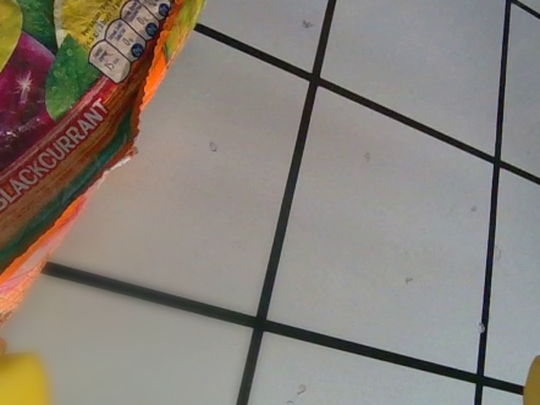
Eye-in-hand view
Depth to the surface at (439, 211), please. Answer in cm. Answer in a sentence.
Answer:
The surface at (439, 211) has a depth from the camera of 20.7 cm.
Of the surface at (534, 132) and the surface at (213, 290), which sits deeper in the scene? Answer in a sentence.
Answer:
Between the surface at (534, 132) and the surface at (213, 290), the greater distance from the camera belongs to the surface at (534, 132).
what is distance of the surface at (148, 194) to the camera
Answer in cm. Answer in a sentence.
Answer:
Measured from the camera, the surface at (148, 194) is 16.2 cm away.
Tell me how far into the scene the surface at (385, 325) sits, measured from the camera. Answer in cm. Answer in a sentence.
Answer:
The camera's distance to the surface at (385, 325) comes out to 18.5 cm.
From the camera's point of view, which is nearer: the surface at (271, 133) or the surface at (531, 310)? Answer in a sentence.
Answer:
Measured from the camera, the closer of the surface at (271, 133) and the surface at (531, 310) is the surface at (271, 133).
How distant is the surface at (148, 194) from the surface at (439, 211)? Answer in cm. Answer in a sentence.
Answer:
The 3D distance between the surface at (439, 211) and the surface at (148, 194) comes to 12.3 cm.
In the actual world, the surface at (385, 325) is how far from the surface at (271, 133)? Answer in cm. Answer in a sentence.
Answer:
distance from the surface at (385, 325) to the surface at (271, 133) is roughly 8.6 cm
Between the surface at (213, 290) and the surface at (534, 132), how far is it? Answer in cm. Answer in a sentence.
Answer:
Measured point to point, the surface at (534, 132) and the surface at (213, 290) are 18.5 cm apart.
